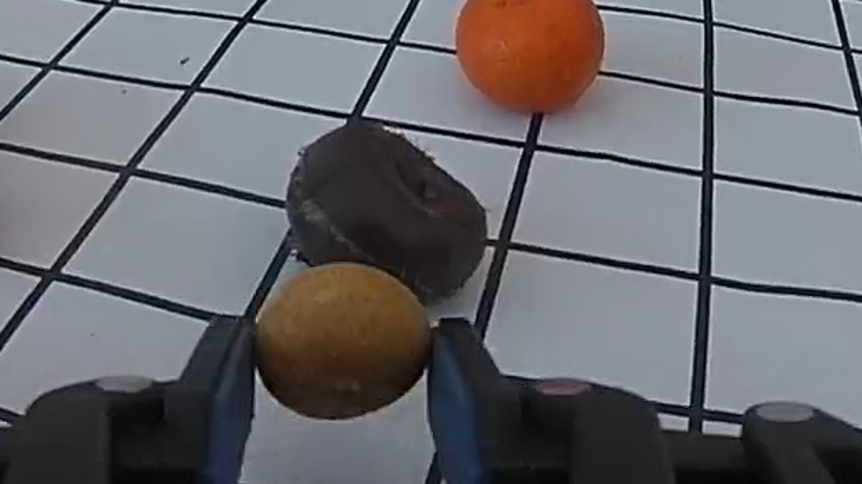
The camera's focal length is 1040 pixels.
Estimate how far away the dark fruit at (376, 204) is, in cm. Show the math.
Real size ≈ 4.1 cm
Edges: (292, 177), (485, 239)
Size in pixels = √((485 − 292)² + (239 − 177)²) = 203 px
Distance = focal length × real size ÷ size in pixels = 1040 × 4.1 ÷ 203 = 21.0 cm
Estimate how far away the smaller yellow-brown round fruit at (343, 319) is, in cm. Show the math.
Real size ≈ 2.1 cm
Edges: (343, 264), (343, 418)
Size in pixels = 418 − 264 = 154 px
Distance = focal length × real size ÷ size in pixels = 1040 × 2.1 ÷ 154 = 14.2 cm
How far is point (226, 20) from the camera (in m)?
0.322
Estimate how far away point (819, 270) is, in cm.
22.2
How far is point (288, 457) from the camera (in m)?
0.184
